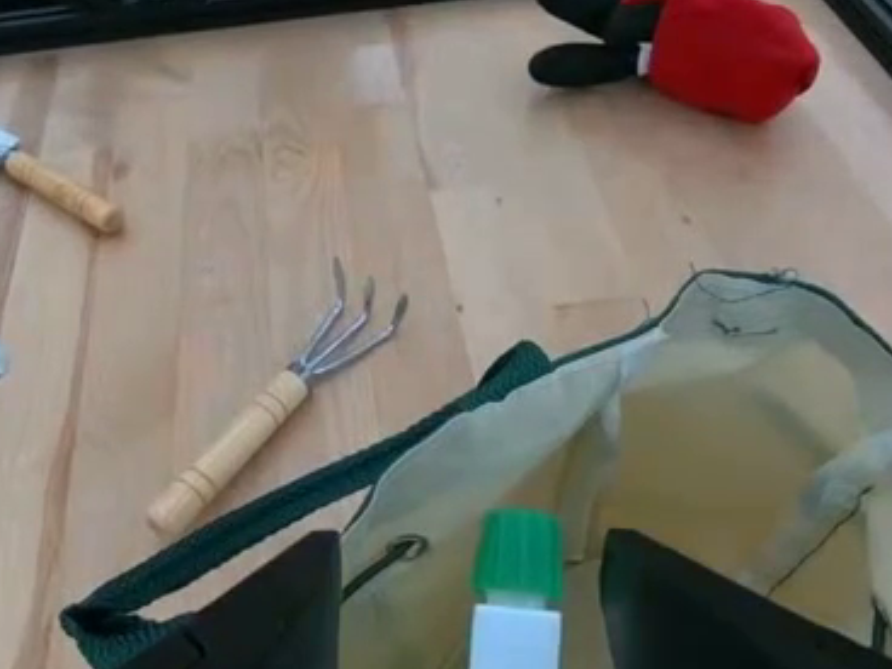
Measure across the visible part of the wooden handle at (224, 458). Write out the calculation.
Physical size ≈ 9.2 cm
Endpoints: (155, 528), (302, 381)
Size in pixels = √((302 - 155)² + (528 - 381)²) = 208 px
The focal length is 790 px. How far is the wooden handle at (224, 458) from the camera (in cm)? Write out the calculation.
Depth = focal length · physical size / size in pixels = 790 · 9.2 / 208 = 34.9 cm
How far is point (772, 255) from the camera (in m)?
0.405
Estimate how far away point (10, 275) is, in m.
0.434
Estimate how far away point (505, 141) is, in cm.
47.3
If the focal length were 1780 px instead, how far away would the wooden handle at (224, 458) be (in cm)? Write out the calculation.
Depth = focal length · physical size / size in pixels = 1780 · 9.2 / 208 = 78.7 cm
